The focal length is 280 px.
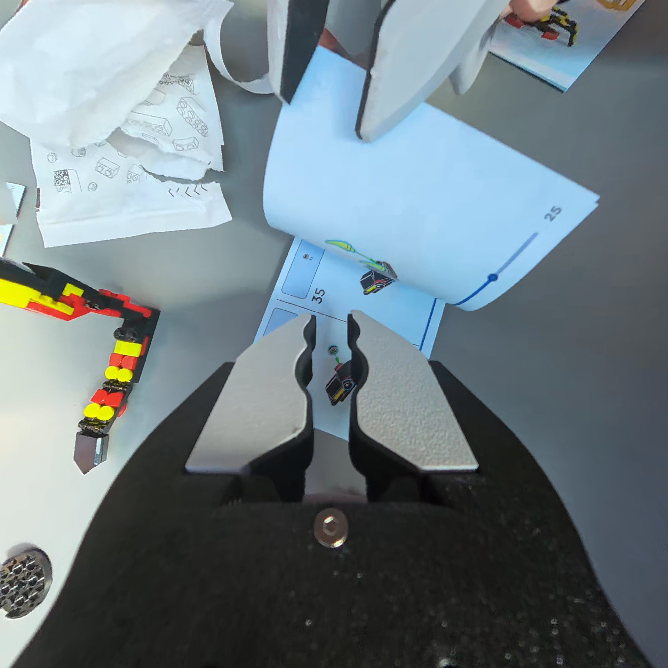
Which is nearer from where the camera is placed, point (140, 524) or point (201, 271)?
point (140, 524)

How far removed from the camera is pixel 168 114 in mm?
190

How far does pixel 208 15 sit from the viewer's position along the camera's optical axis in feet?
0.574

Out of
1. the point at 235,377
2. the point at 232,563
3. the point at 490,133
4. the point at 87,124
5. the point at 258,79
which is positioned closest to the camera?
the point at 232,563

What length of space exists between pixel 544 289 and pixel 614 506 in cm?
12.3

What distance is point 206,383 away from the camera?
0.085 m

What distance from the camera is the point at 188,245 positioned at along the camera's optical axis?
0.195 meters

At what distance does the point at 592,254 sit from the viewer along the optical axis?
0.175 metres

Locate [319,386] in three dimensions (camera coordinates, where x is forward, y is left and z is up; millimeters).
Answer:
(166, 9, -31)

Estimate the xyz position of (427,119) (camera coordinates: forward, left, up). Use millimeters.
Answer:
(97, -32, 74)

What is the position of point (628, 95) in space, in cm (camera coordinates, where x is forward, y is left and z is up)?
(19.2, -20.2, 16.3)

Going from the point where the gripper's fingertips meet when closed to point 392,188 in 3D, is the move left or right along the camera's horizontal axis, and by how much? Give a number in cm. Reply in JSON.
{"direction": "right", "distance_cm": 2.3}

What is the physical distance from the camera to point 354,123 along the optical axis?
10.0 cm

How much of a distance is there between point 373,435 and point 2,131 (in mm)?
367

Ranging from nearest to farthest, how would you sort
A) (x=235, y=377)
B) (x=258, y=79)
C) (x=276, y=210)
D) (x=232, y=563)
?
(x=232, y=563)
(x=235, y=377)
(x=276, y=210)
(x=258, y=79)

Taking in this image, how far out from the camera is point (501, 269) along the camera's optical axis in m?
0.119

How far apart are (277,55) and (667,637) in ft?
0.988

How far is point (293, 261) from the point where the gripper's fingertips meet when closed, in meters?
0.060

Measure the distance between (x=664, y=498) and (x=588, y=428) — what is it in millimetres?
47

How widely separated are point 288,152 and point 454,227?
2.82 inches

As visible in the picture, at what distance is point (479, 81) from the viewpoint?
0.203 meters

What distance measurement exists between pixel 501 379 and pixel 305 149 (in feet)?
0.518

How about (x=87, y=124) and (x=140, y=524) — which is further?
(x=87, y=124)

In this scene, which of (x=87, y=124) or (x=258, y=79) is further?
(x=258, y=79)

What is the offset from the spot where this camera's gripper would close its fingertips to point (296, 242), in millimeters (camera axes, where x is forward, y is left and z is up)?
(42, 24, 51)

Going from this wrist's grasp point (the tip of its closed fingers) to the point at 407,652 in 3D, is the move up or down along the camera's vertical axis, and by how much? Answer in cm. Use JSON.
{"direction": "down", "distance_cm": 5.2}

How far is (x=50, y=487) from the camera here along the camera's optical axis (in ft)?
0.559
